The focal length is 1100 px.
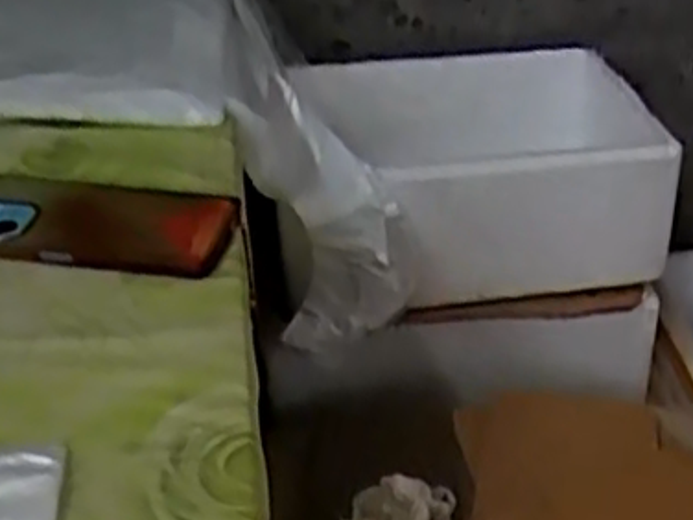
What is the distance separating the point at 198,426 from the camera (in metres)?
0.524

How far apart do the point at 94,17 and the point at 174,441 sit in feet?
1.386

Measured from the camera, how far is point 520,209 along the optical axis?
1012 millimetres

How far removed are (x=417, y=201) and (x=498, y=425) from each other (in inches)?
8.12

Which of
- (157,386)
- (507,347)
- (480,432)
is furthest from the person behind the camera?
(507,347)

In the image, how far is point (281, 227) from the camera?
3.197 ft

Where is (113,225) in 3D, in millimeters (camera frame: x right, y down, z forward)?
(-130, -18, 646)

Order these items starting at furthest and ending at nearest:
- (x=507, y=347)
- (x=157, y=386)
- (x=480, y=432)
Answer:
(x=507, y=347) > (x=480, y=432) > (x=157, y=386)

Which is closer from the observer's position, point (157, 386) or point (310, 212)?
point (157, 386)

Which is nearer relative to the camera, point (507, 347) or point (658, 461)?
point (658, 461)

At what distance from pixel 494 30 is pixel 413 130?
190 mm

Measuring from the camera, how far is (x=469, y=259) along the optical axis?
1.022m

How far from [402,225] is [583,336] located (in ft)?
0.812

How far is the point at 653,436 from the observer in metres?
0.973

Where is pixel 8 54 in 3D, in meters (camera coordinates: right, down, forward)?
(-0.226, -0.138, 0.793)

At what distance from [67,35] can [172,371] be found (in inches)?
13.68

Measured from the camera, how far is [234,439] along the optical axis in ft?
1.691

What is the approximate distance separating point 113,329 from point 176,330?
0.032 m

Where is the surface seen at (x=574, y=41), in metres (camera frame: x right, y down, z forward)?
(0.259, -0.248, 1.247)

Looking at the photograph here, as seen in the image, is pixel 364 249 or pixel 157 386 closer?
pixel 157 386

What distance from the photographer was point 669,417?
1047mm

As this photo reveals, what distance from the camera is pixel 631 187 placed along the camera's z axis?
102.7 cm

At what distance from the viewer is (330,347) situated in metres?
0.986
